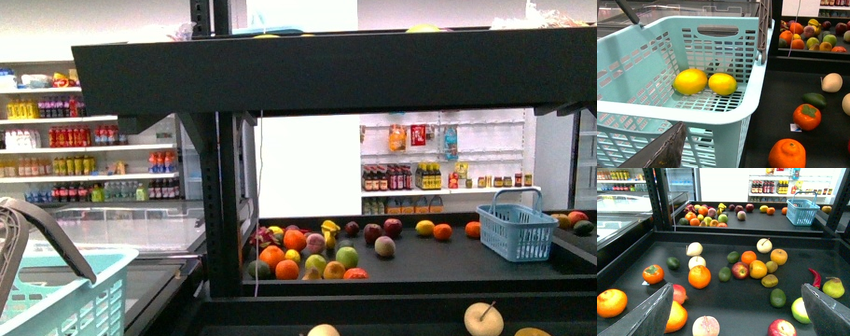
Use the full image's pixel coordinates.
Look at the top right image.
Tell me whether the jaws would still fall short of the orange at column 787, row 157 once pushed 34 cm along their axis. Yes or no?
no
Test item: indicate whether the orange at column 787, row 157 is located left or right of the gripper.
right
